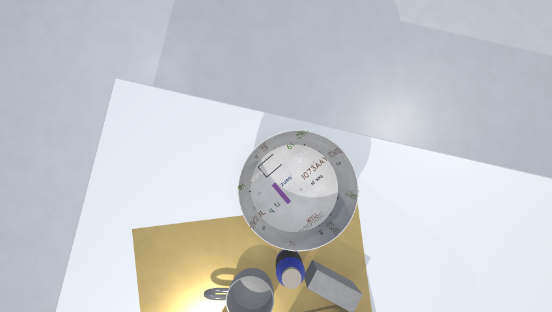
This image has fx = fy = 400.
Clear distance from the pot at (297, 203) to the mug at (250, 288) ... 6.6 centimetres
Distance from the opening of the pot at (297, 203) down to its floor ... 11.5 centimetres
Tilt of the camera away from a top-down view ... 3 degrees
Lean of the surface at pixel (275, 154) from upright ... 90 degrees
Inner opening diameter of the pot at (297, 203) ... 18.4 centimetres
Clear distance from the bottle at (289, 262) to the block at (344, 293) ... 1.3 centimetres
